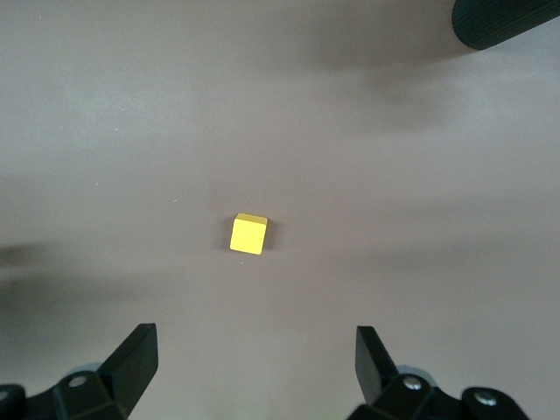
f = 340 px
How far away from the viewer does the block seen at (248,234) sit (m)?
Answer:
Approximately 0.523 meters.
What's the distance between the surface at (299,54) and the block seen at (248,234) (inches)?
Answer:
Approximately 11.3 inches.
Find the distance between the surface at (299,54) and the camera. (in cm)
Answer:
Approximately 52.0 centimeters.
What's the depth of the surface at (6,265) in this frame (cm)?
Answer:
Approximately 58.5 centimeters.
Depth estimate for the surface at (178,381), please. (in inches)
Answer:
Approximately 24.8 inches.
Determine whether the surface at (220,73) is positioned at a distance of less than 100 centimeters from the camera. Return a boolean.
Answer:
True
